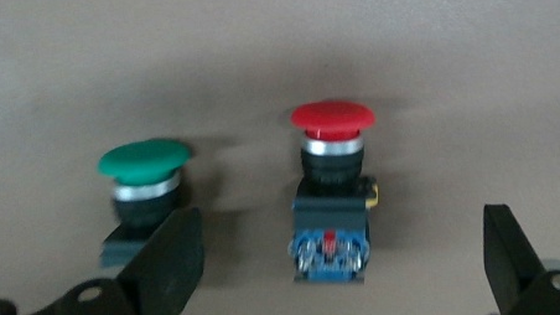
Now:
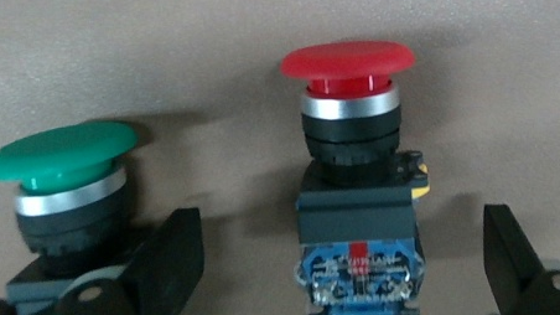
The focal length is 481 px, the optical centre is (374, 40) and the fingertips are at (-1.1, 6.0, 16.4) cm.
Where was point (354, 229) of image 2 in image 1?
[328, 223]
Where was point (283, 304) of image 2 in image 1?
[278, 268]
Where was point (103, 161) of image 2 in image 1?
[168, 170]
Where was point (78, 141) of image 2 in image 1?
[153, 155]
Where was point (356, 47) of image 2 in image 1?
[338, 109]
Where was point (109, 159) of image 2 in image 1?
[172, 168]
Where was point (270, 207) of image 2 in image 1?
[273, 205]
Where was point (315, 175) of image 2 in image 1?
[305, 187]
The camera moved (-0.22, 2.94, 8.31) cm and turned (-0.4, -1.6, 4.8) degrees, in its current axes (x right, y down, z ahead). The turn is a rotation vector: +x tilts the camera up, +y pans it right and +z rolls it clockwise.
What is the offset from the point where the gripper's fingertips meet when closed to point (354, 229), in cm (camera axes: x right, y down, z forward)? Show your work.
Match in image 1: (328, 223)
Lens distortion: small
With the camera's turn undone = (328, 223) rotated by (0.4, 1.6, -4.8) degrees = (357, 221)
Parallax in y = 221 - 229 = -8 px, too small to triangulate
Depth ≈ 13.9 cm
Right of the camera = (x - centre x) * depth / focal length = (354 - 374) * 13.9 / 481 = -0.6 cm
Down from the camera = (y - centre y) * depth / focal length = (229 - 40) * 13.9 / 481 = 5.5 cm
Offset = (right, down, depth) - fingertips = (-0.6, 5.5, 13.9) - (-1.1, 6.0, 16.4) = (0.5, -0.5, -2.5) cm
Between the fingers? yes
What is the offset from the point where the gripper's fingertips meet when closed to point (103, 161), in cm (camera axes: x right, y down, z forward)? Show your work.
Match in image 1: (168, 170)
Lens distortion: small
With the camera's turn undone = (168, 170) rotated by (0.4, 1.6, -4.8) degrees = (195, 181)
Parallax in x = 195 - 103 = 92 px
Pixels from centre = 195 - 374 = -179 px
Depth = (focal length * move right - pixels from centre * move ahead) / parallax = (481 * (-0.22) - (-179) * 8.31) / 92 = (-105.82 - (-1487.49)) / 92 = 1381.67 / 92 = 15.0 cm
Right of the camera = (x - centre x) * depth / focal length = (103 - 374) * 15.0 / 481 = -8.5 cm
Down from the camera = (y - centre y) * depth / focal length = (161 - 40) * 15.0 / 481 = 3.8 cm
Offset = (right, down, depth) - fingertips = (-8.5, 3.8, 15.0) - (-1.1, 6.0, 16.4) = (-7.4, -2.2, -1.4) cm
Between the fingers? no
